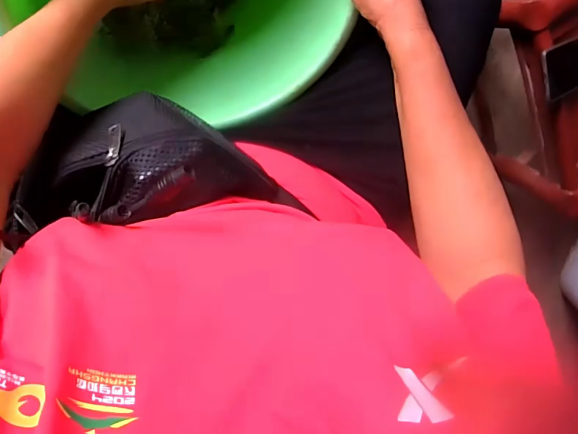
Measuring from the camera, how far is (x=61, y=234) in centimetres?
21.8

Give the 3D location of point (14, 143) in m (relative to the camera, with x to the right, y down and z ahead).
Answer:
(-0.177, -0.046, 0.248)

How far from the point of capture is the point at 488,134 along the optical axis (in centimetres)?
84.6

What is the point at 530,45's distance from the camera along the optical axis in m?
0.594

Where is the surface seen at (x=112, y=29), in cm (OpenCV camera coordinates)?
(-19.9, -21.9, 45.8)

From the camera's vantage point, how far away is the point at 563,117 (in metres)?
0.607

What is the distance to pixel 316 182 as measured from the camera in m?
0.390

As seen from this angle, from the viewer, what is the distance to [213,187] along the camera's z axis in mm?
315

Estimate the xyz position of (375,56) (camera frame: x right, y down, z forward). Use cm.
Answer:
(9.6, -16.0, 44.1)

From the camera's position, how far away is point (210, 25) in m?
0.500

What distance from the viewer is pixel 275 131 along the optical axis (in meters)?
0.425

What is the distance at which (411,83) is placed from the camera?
1.162 ft
